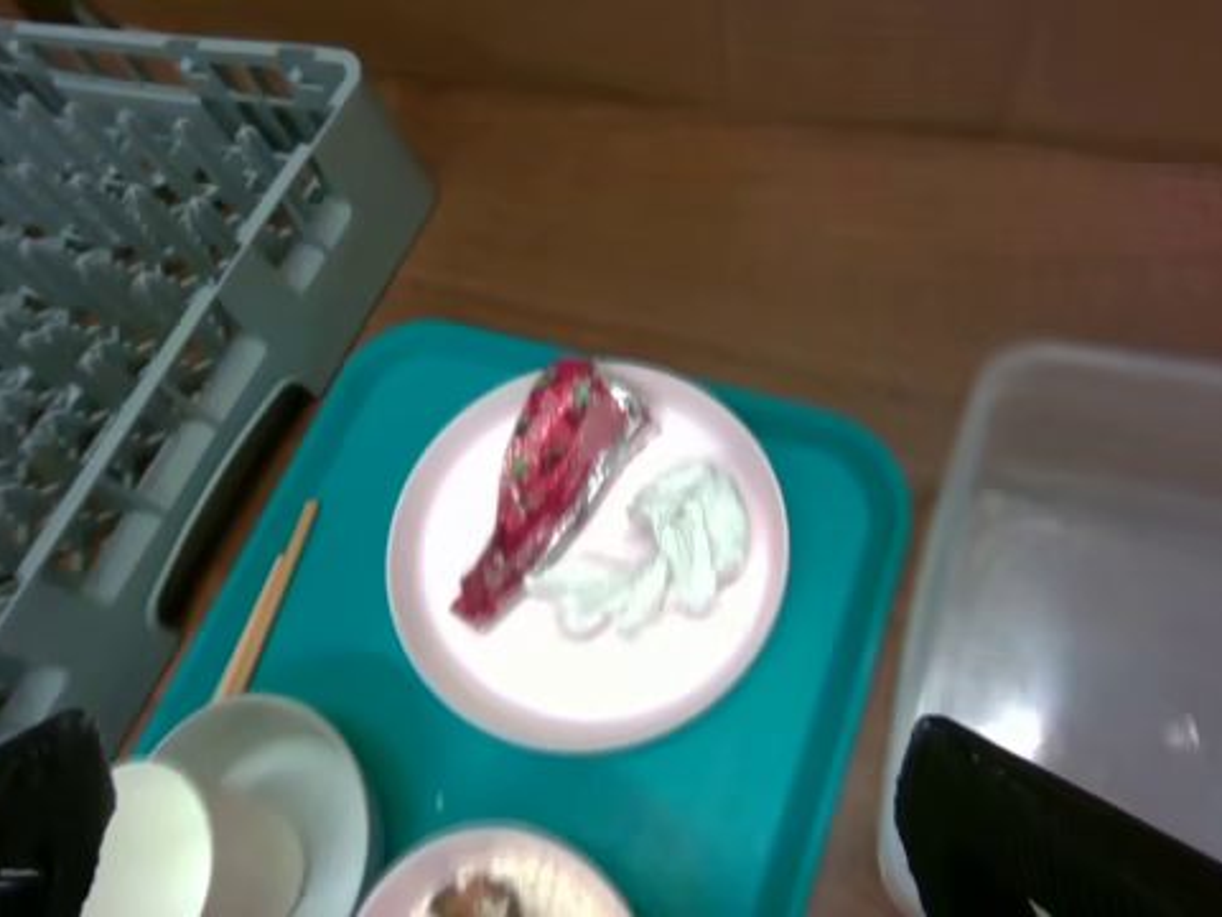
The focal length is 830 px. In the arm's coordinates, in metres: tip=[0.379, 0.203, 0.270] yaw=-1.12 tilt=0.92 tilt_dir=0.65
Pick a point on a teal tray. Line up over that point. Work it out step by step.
Teal tray: pixel (696, 813)
Where the gripper would land: (678, 838)
Offset right in the picture ≈ 0.009 m
Offset up in the picture ≈ 0.009 m
Picture right, in the arm's axes = (cos(yaw), sin(yaw)) = (cos(-1.12), sin(-1.12)) = (0.436, -0.900)
Picture up, in the arm's axes = (-sin(yaw), cos(yaw)) = (0.900, 0.436)
Move = offset right × picture right + offset up × picture up = 0.009 × (0.436, -0.900) + 0.009 × (0.900, 0.436) = (0.012, -0.004) m
New position = tip + move = (0.379, 0.203) + (0.012, -0.004) = (0.391, 0.199) m
Length of the move = √(0.012² + (-0.004)²) = 0.013 m
Already lined up (within 0.02 m)? 0.013 < 0.02, so yes
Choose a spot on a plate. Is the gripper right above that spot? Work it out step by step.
Plate: pixel (553, 691)
Where the gripper would land: (678, 838)
Offset right in the picture ≈ -0.048 m
Offset up in the picture ≈ 0.059 m
Picture right, in the arm's axes = (cos(yaw), sin(yaw)) = (cos(-1.12), sin(-1.12)) = (0.436, -0.900)
Picture up, in the arm's axes = (-sin(yaw), cos(yaw)) = (0.900, 0.436)
Move = offset right × picture right + offset up × picture up = -0.048 × (0.436, -0.900) + 0.059 × (0.900, 0.436) = (0.032, 0.069) m
New position = tip + move = (0.379, 0.203) + (0.032, 0.069) = (0.411, 0.272) m
Length of the move = √(0.032² + 0.069²) = 0.076 m
Lined up (within 0.02 m)? 0.076 ≥ 0.02, so no
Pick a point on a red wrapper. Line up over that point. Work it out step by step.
Red wrapper: pixel (584, 421)
Where the gripper would land: (678, 838)
Offset right in the picture ≈ -0.025 m
Offset up in the picture ≈ 0.178 m
Picture right, in the arm's axes = (cos(yaw), sin(yaw)) = (cos(-1.12), sin(-1.12)) = (0.436, -0.900)
Picture up, in the arm's axes = (-sin(yaw), cos(yaw)) = (0.900, 0.436)
Move = offset right × picture right + offset up × picture up = -0.025 × (0.436, -0.900) + 0.178 × (0.900, 0.436) = (0.149, 0.100) m
New position = tip + move = (0.379, 0.203) + (0.149, 0.100) = (0.528, 0.303) m
Length of the move = √(0.149² + 0.100²) = 0.179 m
Already lined up (within 0.02 m)? 0.179 ≥ 0.02, so no
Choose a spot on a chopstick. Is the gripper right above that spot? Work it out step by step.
Chopstick: pixel (248, 650)
Where the gripper would land: (678, 838)
Offset right in the picture ≈ -0.209 m
Offset up in the picture ≈ 0.088 m
Picture right, in the arm's axes = (cos(yaw), sin(yaw)) = (cos(-1.12), sin(-1.12)) = (0.436, -0.900)
Picture up, in the arm's axes = (-sin(yaw), cos(yaw)) = (0.900, 0.436)
Move = offset right × picture right + offset up × picture up = -0.209 × (0.436, -0.900) + 0.088 × (0.900, 0.436) = (-0.012, 0.226) m
New position = tip + move = (0.379, 0.203) + (-0.012, 0.226) = (0.367, 0.429) m
Length of the move = √((-0.012)² + 0.226²) = 0.226 m
Lined up (within 0.02 m)? 0.226 ≥ 0.02, so no
